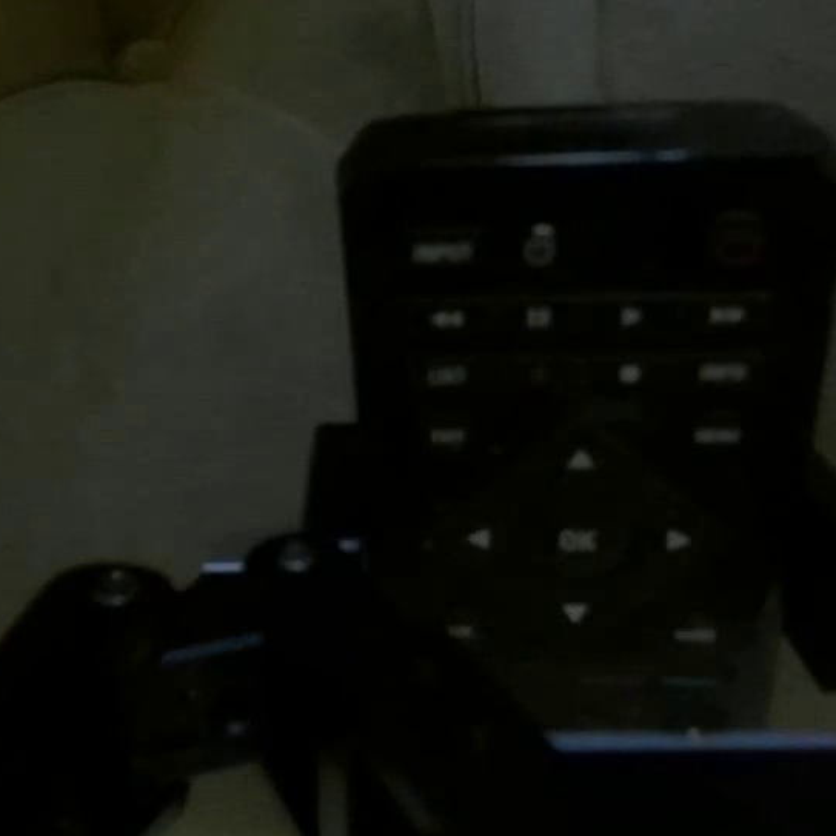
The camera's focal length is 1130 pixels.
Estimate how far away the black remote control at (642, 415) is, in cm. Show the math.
Real span ≈ 5.6 cm
Opposite edges: (359, 415), (813, 415)
Span in the image = 813 - 359 = 454 px
Distance from the camera = focal length · real span / span in the image = 1130 · 5.6 / 454 = 13.9 cm
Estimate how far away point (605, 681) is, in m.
0.161
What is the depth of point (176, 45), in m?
0.325
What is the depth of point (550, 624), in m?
0.157
